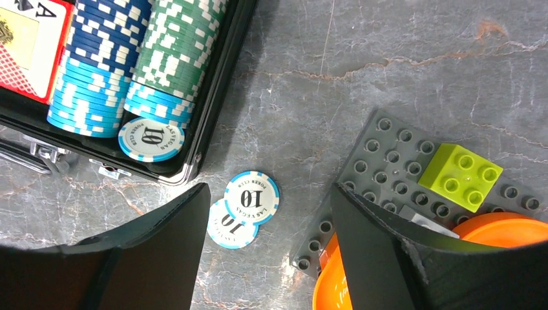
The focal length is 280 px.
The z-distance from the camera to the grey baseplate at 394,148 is 0.189 m.
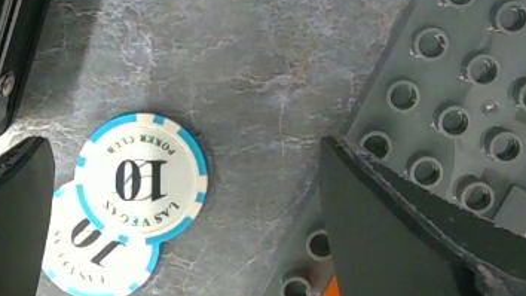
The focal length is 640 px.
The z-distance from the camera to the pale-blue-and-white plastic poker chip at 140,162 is 0.193 m.
